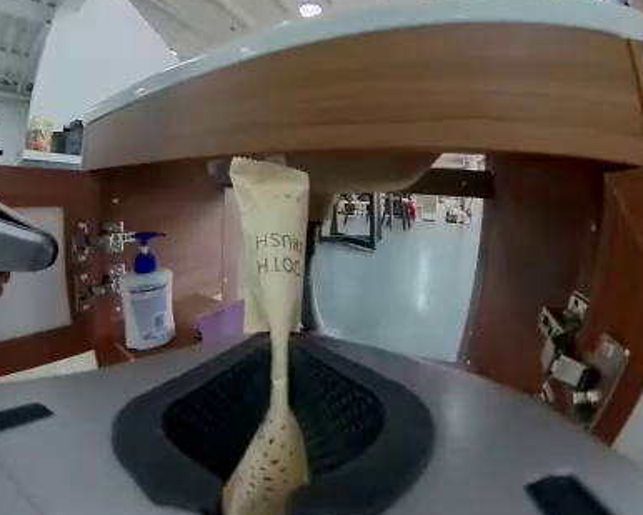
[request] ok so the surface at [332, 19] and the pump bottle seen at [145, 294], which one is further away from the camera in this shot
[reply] The pump bottle seen at [145, 294]
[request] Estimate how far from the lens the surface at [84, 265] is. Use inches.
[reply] Approx. 10.8 in
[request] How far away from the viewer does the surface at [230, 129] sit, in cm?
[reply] Approx. 16.1 cm
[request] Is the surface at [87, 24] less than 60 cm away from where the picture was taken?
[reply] No
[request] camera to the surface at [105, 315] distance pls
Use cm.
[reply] Approx. 31.7 cm
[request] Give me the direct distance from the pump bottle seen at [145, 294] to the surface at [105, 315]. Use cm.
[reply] Approx. 11.3 cm
